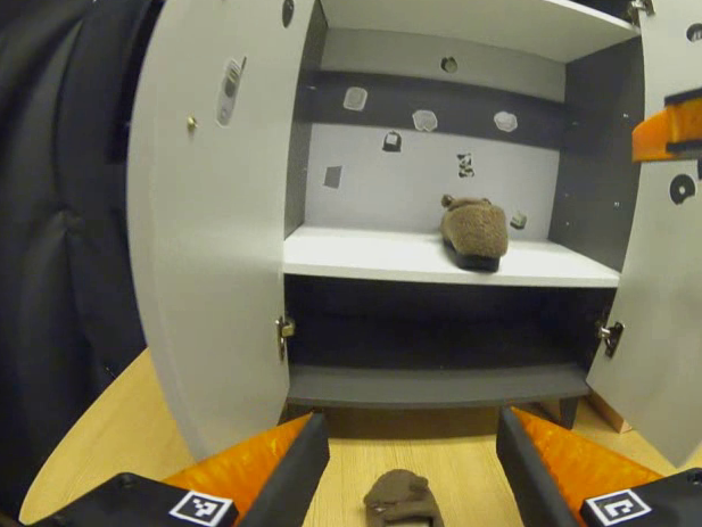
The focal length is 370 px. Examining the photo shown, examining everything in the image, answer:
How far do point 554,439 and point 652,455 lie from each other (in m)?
0.577

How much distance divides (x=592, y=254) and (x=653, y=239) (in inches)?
7.20

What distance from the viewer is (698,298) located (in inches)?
10.36

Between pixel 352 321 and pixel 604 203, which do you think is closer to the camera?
pixel 604 203

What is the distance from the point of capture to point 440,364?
54.0 centimetres

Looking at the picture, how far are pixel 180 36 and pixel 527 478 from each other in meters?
0.264

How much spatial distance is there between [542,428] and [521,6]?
614 millimetres

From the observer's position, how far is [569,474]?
8.1 cm

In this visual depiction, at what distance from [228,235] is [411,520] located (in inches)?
16.69

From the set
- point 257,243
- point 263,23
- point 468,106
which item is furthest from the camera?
point 468,106

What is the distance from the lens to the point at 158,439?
48.2 cm

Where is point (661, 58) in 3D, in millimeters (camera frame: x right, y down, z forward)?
(428, -338, 293)

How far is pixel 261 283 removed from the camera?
371 mm

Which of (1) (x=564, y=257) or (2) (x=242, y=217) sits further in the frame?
(1) (x=564, y=257)

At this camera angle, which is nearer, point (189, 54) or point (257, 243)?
point (189, 54)

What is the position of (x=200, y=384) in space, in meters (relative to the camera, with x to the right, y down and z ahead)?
(-0.105, 0.093, 0.223)

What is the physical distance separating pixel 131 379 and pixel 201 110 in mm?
684

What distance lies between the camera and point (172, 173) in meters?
0.176

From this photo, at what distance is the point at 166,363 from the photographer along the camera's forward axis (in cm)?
18.8

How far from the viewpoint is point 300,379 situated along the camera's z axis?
1.640 feet

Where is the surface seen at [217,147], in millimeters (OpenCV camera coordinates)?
(-94, -88, 228)

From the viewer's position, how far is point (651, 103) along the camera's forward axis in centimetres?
34.1

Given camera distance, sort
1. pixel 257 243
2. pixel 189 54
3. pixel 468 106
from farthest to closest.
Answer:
pixel 468 106, pixel 257 243, pixel 189 54
